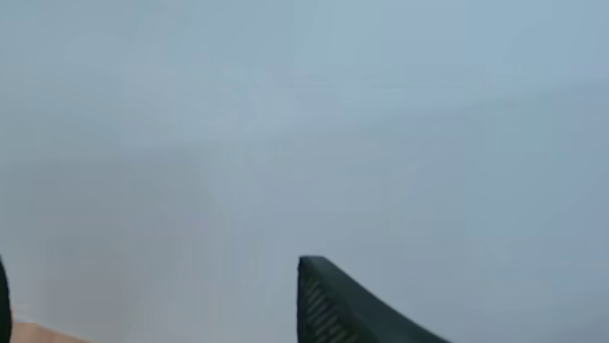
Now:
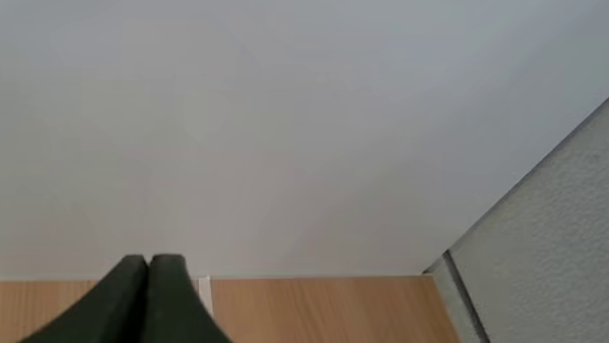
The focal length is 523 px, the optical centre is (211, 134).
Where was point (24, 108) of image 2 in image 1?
[201, 219]
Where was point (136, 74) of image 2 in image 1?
[316, 221]
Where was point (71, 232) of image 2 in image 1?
[184, 323]
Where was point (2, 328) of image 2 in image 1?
out of view
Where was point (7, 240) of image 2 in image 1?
[123, 312]
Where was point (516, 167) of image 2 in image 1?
out of view
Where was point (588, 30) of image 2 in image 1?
out of view
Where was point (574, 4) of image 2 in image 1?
out of view
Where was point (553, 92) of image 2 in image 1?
out of view
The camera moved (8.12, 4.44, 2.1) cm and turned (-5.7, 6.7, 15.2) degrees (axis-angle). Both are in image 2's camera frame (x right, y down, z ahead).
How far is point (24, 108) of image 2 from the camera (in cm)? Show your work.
In image 1: (201, 219)
Lens distortion: small
With the camera's turn undone = (201, 219) rotated by (5.7, -6.7, -15.2) degrees = (156, 175)
Disparity in x = 156 - 24 = 132 px
Pixels from centre = 156 - 211 = -55 px
Depth = (focal length * move right - pixels from centre * move ahead) / disparity = (523 * 8.12 - (-55) * 2.1) / 132 = (4246.76 - (-115.5)) / 132 = 4362.26 / 132 = 33.0 cm
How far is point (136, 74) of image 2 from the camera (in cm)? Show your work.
In image 1: (316, 221)
Lens distortion: small
With the camera's turn undone = (316, 221) rotated by (5.7, -6.7, -15.2) degrees = (265, 146)
Disparity in x = 265 - 136 = 129 px
Pixels from centre = 265 - 211 = 54 px
Depth = (focal length * move right - pixels from centre * move ahead) / disparity = (523 * 8.12 - 54 * 2.1) / 129 = (4246.76 - 113.4) / 129 = 4133.36 / 129 = 32.0 cm
